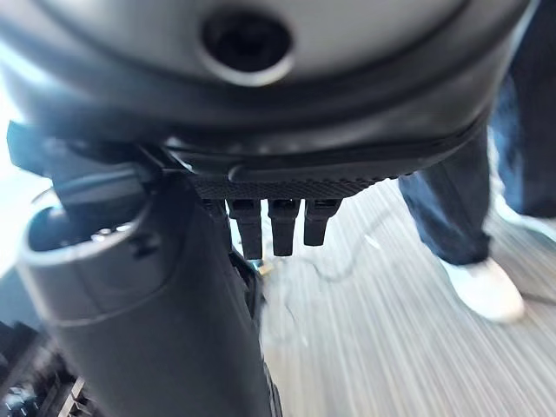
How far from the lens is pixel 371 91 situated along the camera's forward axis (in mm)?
54

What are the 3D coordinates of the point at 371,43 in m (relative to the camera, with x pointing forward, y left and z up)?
(0.049, -0.018, 0.033)

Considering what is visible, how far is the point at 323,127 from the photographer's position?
58mm

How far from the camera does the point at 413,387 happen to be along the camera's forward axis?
0.591 m

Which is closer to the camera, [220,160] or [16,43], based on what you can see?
[16,43]

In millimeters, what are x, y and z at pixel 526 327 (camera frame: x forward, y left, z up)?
(530, -514, -223)

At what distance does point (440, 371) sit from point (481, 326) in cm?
13.5

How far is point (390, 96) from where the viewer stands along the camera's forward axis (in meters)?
0.055

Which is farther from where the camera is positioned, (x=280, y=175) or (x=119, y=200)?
(x=280, y=175)

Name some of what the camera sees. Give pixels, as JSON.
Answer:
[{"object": "white shoe", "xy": [486, 288]}]

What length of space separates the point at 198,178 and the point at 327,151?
34 millimetres

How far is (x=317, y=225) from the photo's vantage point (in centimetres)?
15.6

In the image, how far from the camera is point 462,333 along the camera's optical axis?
0.593 meters

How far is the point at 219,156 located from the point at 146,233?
24 mm

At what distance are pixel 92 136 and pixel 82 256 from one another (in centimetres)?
2.3

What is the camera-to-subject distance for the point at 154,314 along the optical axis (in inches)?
2.12

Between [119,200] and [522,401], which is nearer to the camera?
[119,200]

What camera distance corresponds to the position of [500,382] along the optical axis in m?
0.505
